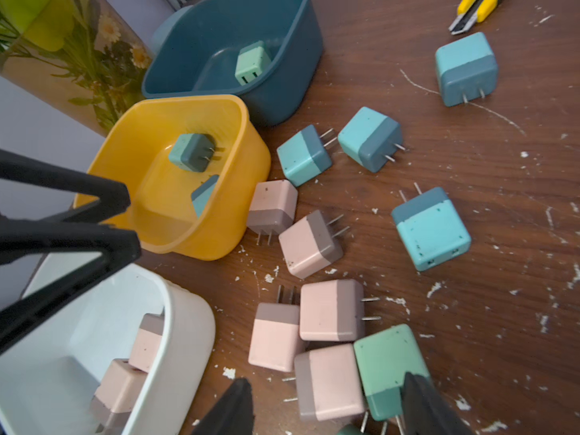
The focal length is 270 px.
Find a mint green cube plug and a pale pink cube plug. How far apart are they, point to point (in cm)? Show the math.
Mint green cube plug: at (386, 363), depth ~ 17.7 cm
Pale pink cube plug: at (332, 385), depth ~ 18.5 cm
Offset in the image plane ~ 4.0 cm
Depth offset = 18.5 - 17.7 = 0.8 cm
Distance = sqrt(offset in the image plane**2 + depth offset**2) = sqrt(4.0**2 + 0.8**2) = 4.1 cm
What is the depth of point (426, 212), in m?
0.206
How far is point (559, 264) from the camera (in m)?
0.184
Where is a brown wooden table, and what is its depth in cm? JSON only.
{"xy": [545, 165], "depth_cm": 21.1}
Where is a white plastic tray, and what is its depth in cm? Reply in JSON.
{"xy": [189, 327], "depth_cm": 23.0}
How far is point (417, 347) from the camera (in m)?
0.176
